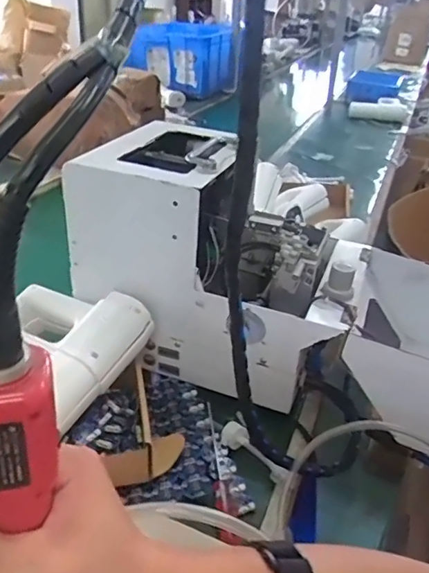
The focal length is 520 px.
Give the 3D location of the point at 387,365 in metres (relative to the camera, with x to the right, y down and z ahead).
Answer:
(0.184, 0.084, 0.556)

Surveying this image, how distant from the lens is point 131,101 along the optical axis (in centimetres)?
139.8

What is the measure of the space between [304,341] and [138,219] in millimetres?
229

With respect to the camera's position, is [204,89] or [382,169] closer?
[382,169]

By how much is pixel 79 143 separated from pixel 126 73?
0.318 meters

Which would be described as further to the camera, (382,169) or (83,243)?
(382,169)

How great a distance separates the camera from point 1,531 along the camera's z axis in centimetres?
22.5

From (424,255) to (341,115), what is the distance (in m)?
0.674

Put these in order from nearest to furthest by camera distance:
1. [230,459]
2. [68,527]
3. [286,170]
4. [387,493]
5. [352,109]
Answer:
[68,527] < [230,459] < [286,170] < [387,493] < [352,109]

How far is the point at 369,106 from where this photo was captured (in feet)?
7.208

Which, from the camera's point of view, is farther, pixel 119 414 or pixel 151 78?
pixel 151 78

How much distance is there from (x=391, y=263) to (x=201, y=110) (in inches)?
54.67

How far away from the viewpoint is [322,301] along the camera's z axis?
584 millimetres

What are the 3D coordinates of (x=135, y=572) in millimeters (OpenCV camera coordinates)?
(-38, 136, 252)

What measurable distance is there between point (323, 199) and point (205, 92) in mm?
1189

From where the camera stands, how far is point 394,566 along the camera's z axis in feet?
1.054

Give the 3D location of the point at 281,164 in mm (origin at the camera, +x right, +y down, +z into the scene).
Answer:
(196, -358, 1518)

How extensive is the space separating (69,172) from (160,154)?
0.121m

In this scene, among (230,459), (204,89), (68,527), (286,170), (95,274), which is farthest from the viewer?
(204,89)

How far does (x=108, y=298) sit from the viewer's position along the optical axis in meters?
0.607

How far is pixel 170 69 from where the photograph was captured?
200.9cm

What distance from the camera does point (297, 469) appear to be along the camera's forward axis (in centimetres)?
54.0

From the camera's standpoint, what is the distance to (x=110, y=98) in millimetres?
1285
